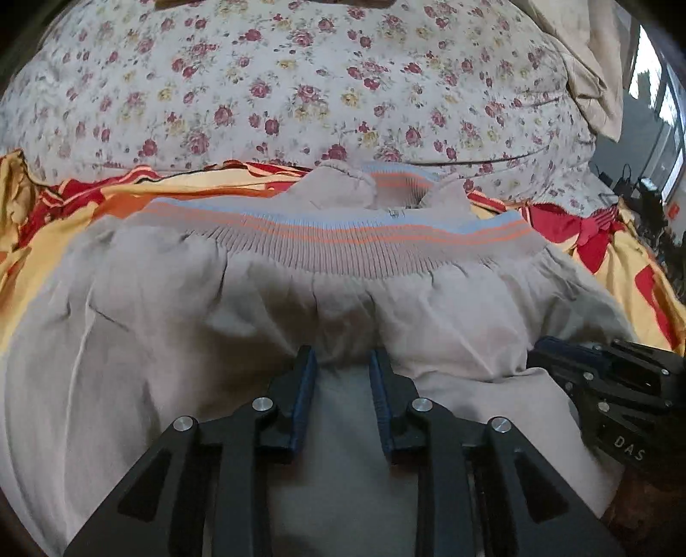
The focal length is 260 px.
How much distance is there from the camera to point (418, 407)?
0.079m

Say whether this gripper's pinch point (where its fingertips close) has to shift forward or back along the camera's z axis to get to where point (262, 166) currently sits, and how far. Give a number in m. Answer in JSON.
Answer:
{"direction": "forward", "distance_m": 0.165}

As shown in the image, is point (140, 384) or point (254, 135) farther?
point (254, 135)

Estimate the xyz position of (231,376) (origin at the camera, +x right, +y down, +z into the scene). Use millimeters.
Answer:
(-48, 38, 101)

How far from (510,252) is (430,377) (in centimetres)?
13.4

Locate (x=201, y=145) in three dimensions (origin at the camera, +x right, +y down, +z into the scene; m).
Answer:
(-0.181, -0.181, 0.267)

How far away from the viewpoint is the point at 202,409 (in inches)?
3.52

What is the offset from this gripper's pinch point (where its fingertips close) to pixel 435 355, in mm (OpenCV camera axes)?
(50, 2, 3)

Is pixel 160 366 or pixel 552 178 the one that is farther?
pixel 552 178

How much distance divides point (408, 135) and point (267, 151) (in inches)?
7.74

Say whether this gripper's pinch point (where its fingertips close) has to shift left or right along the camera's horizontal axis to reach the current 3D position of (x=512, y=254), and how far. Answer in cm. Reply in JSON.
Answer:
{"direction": "right", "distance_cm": 14.1}

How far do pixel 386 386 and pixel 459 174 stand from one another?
387mm

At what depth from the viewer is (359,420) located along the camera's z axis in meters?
0.107

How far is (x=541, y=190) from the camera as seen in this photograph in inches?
16.20

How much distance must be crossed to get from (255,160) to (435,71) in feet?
1.106

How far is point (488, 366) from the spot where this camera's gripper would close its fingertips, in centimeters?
8.8

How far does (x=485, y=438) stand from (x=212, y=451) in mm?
82

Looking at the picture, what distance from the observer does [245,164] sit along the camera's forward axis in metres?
0.289

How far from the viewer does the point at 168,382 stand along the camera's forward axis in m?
0.087

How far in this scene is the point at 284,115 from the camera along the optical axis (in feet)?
0.910

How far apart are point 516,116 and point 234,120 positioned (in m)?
0.509

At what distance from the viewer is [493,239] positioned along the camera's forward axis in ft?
0.626

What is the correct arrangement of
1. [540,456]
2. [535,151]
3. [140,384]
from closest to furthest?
[540,456] < [140,384] < [535,151]

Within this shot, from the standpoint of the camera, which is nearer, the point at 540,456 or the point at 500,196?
the point at 540,456

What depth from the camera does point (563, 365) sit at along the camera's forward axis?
11.3 centimetres

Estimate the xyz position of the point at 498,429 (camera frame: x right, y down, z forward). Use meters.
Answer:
(0.048, 0.044, 0.062)

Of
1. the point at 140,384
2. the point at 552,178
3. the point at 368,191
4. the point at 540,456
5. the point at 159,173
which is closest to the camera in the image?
the point at 540,456
